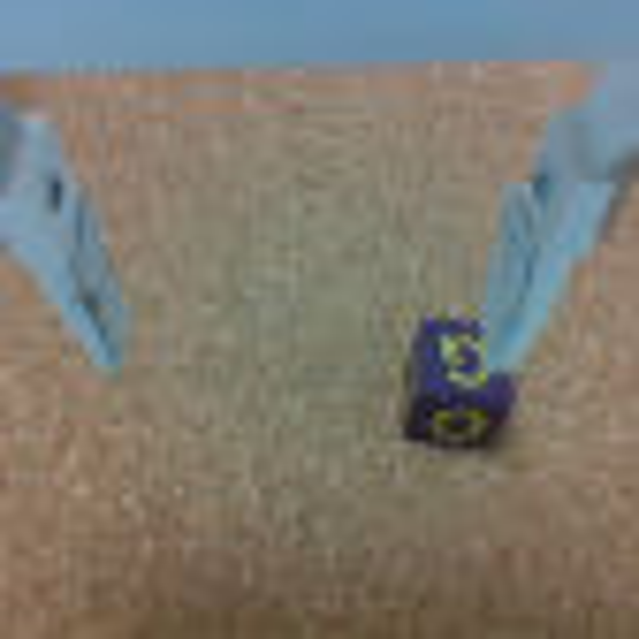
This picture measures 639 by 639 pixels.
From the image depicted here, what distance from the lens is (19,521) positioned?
27.6 centimetres

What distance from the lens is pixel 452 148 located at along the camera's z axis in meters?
0.413

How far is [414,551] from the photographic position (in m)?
0.286

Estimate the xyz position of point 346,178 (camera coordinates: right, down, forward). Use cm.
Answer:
(0.9, -7.0, 39.1)

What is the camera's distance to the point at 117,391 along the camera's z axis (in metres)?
0.309

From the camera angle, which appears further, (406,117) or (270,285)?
(406,117)

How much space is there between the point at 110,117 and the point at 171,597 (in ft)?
0.780

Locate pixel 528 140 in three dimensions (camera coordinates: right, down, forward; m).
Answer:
(0.106, -0.095, 0.423)

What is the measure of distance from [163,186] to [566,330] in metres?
0.195

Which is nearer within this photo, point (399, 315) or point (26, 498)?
point (26, 498)

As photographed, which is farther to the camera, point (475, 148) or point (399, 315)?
point (475, 148)

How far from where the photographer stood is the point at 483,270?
1.205ft

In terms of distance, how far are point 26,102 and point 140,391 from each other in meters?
0.177

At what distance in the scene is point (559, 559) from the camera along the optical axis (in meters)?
0.290

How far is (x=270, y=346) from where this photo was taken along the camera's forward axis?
1.080 feet

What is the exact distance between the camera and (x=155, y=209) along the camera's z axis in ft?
1.198

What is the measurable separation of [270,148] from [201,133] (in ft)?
0.114

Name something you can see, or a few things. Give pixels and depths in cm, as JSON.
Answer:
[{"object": "purple block", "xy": [460, 376], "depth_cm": 29.0}]
